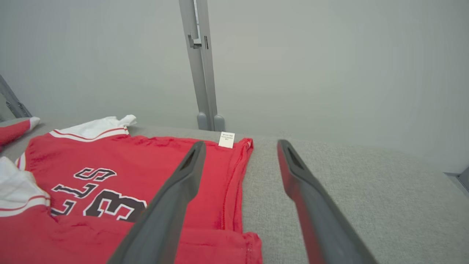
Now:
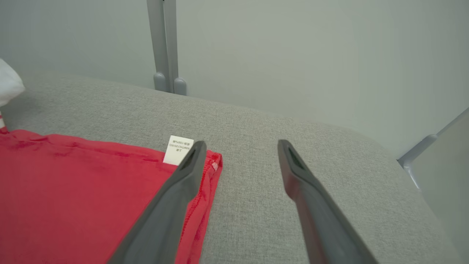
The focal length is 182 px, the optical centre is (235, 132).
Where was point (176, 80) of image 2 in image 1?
[216, 116]
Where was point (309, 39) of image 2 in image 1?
[334, 66]
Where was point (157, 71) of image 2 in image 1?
[199, 111]
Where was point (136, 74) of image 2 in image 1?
[182, 115]
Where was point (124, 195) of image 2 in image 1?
[190, 220]
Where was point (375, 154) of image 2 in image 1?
[420, 173]
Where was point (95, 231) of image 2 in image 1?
hidden
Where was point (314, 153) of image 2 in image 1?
[351, 177]
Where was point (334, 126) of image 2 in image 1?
[371, 148]
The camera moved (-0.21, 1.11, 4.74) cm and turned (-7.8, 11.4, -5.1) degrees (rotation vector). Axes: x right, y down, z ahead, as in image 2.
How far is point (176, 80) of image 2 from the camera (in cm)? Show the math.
Match in image 1: (216, 116)
Lens distortion: small
Corrected for the turn = (216, 116) rotated by (7.8, -11.4, 5.1) degrees = (180, 86)
Disparity in y = 86 - 80 = 6 px, too small to triangulate
Estimated depth ≈ 59.2 cm
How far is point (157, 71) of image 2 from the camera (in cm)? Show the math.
Match in image 1: (199, 111)
Lens distortion: small
Corrected for the turn = (199, 111) rotated by (7.8, -11.4, 5.1) degrees = (161, 78)
Disparity in y = 78 - 71 = 7 px, too small to triangulate
Estimated depth ≈ 58.8 cm
